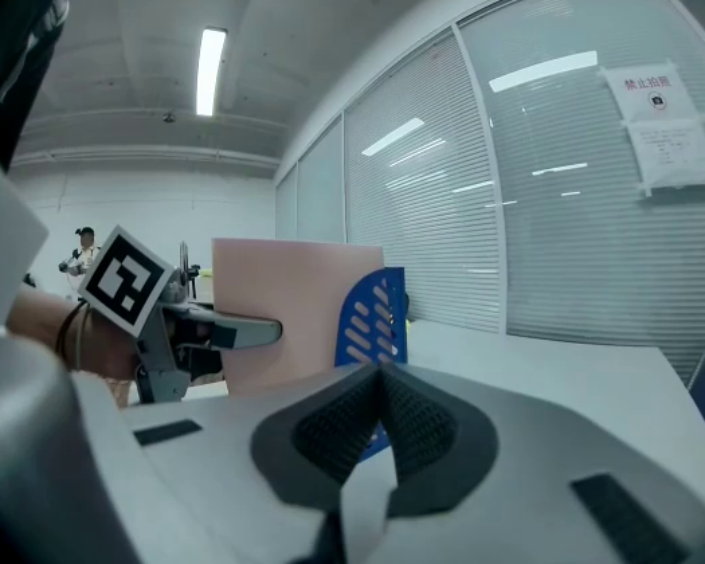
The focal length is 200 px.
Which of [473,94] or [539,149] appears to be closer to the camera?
[539,149]

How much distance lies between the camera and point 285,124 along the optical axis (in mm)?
2486

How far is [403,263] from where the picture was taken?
1.085m

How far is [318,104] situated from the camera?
1.764 m

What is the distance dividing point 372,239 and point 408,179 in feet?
1.459

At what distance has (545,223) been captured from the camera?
0.502 m

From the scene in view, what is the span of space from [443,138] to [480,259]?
0.606 m

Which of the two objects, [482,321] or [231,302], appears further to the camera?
[482,321]

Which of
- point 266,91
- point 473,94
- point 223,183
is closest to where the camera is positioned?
point 473,94

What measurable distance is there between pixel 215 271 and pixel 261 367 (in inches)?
4.53

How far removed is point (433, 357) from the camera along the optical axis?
1.966 ft

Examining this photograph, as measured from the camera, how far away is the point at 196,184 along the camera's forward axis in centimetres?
279.0

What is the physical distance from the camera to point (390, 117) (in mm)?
1022

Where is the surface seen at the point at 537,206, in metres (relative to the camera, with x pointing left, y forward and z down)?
(-0.651, 0.514, -0.260)

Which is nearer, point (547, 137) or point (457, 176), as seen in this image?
point (547, 137)

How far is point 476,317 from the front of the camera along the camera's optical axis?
0.769 meters

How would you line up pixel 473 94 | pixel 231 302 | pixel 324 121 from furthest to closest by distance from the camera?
1. pixel 324 121
2. pixel 473 94
3. pixel 231 302

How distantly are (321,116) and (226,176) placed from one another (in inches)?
87.73

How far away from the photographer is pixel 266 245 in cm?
22.0

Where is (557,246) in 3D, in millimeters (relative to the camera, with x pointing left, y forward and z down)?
(-693, 481, -107)

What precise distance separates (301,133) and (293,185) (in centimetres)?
68.1

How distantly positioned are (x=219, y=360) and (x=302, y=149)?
2.556m

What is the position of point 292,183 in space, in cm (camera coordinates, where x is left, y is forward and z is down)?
(83.3, 250.5, -129.8)
